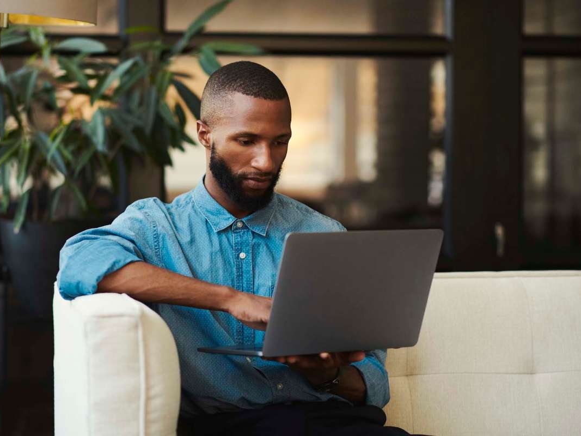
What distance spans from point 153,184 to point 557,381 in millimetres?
1597

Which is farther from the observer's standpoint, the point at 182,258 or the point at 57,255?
the point at 57,255

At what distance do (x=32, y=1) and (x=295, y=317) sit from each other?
3.55ft

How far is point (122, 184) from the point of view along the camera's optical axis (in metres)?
2.98

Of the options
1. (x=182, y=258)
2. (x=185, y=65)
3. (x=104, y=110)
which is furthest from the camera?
(x=185, y=65)

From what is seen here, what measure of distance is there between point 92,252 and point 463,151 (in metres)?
1.99

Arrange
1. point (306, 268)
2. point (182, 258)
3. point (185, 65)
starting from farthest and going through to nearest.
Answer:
point (185, 65), point (182, 258), point (306, 268)

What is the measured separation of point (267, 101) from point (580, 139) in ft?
6.71

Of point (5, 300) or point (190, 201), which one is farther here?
point (5, 300)

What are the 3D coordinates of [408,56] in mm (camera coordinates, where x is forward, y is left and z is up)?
(3215, -451, 617)

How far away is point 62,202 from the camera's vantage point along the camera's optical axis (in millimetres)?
2981

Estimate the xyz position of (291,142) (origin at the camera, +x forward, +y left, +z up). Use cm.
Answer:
(317, 0, 29)

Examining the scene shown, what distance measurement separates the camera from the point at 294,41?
3088 mm

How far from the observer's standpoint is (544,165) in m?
3.32

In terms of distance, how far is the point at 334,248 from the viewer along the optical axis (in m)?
1.39

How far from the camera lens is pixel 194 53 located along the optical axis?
9.38 feet

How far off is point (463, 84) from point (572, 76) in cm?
46

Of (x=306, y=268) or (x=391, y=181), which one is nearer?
(x=306, y=268)

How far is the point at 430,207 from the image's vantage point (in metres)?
3.28

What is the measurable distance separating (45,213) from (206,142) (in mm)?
1261

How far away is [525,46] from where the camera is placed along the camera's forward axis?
3.21 metres

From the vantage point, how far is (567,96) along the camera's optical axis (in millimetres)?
3309

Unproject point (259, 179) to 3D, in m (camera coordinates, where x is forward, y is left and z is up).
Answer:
(1.70, 0.06, 0.08)
